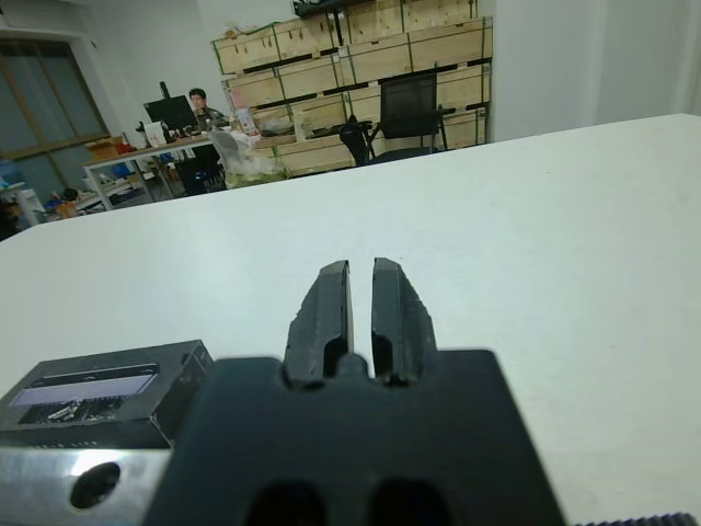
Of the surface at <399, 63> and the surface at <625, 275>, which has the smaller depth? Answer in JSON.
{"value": "surface at <625, 275>"}
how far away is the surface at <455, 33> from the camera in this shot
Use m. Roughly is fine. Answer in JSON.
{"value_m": 2.29}
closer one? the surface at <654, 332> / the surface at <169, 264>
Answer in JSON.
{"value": "surface at <654, 332>"}
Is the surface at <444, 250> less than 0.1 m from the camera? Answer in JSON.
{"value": false}
